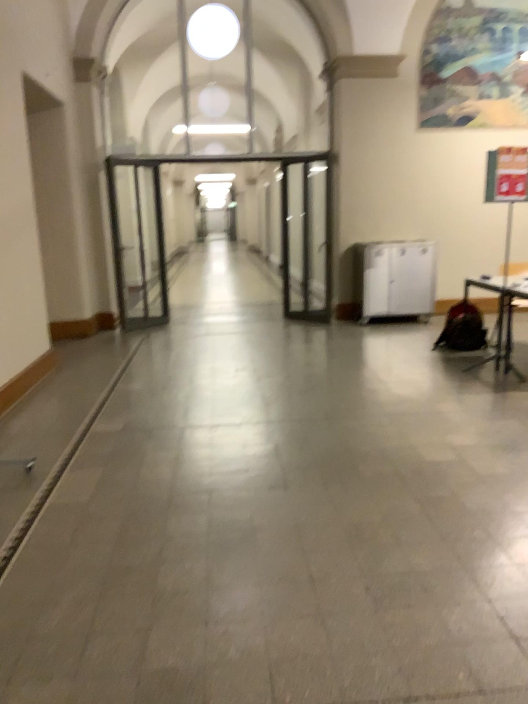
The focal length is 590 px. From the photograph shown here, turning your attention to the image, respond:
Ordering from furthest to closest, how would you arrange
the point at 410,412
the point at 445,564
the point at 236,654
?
1. the point at 410,412
2. the point at 445,564
3. the point at 236,654

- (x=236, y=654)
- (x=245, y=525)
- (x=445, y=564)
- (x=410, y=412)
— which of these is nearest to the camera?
(x=236, y=654)

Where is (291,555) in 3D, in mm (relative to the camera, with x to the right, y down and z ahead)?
(118, 870, 2426)

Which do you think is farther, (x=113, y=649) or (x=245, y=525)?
(x=245, y=525)

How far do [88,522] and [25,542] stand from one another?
0.28 m

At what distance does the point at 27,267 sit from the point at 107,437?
179 centimetres

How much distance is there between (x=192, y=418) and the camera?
163 inches

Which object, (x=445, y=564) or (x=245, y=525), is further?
(x=245, y=525)

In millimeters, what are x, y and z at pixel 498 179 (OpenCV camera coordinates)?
(1881, -1325, 4719)

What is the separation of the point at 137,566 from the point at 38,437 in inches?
70.1

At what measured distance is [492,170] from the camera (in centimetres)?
471

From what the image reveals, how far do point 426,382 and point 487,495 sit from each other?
76.4 inches

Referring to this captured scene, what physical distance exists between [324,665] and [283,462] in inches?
61.5

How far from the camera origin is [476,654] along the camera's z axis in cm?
185

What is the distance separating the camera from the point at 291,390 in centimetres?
468

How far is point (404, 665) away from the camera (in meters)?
1.82

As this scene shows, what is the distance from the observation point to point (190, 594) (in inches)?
86.3

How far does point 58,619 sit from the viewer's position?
2082mm

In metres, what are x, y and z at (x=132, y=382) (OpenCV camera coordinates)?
(-1.11, 0.32, 4.98)

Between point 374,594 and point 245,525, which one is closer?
point 374,594

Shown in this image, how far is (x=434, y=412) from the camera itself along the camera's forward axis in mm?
4070

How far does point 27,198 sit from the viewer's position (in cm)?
479

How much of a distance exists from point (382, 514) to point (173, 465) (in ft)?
4.07
